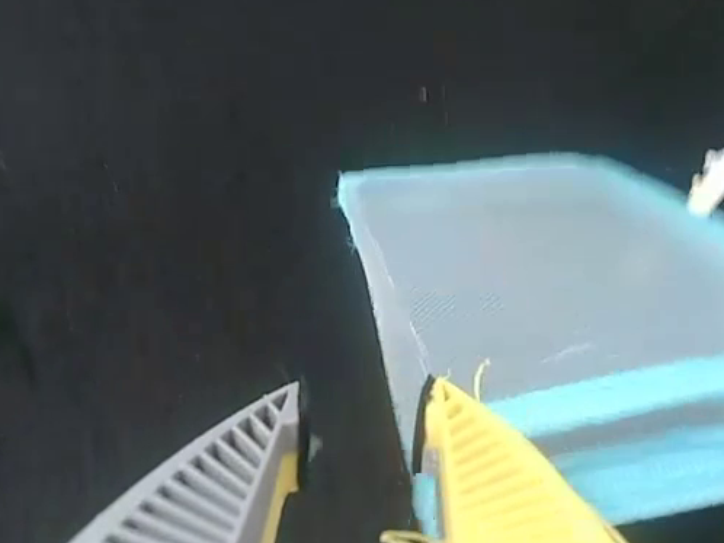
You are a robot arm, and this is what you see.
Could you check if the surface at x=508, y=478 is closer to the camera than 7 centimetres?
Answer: no
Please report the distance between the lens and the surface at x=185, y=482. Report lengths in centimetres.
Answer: 10.5
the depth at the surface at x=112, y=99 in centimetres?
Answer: 34.8
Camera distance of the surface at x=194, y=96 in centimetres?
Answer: 34.6
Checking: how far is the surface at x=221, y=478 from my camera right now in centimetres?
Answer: 10.5
